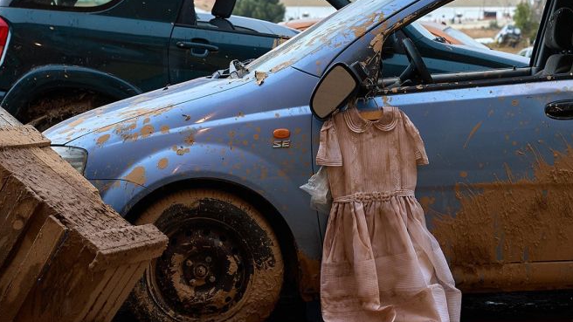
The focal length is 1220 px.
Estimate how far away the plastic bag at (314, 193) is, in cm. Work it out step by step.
Endpoints: (321, 166), (321, 213)
Real size ≈ 23.7 cm
Size in pixels = 213 - 166 = 47 px
Distance from the camera = focal length · real size / size in pixels = 1220 · 23.7 / 47 = 615.2 cm
